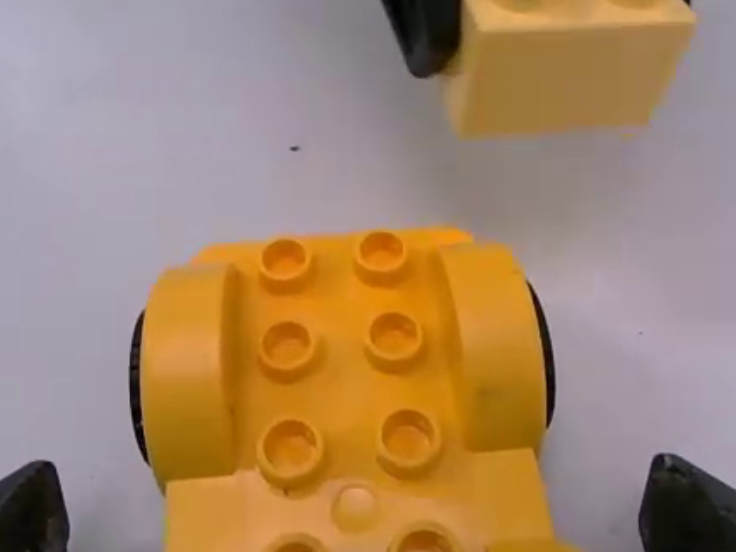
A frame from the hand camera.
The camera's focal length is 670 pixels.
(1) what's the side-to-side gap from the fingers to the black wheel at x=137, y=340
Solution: left by 3.2 cm
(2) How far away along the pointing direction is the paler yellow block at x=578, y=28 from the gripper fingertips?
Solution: 2.5 cm
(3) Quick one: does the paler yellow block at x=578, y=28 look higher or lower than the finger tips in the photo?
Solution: higher
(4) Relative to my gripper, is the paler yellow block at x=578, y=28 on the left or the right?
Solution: right
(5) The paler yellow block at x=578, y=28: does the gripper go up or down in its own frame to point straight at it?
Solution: up
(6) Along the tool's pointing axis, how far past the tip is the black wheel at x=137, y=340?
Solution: 1.3 cm
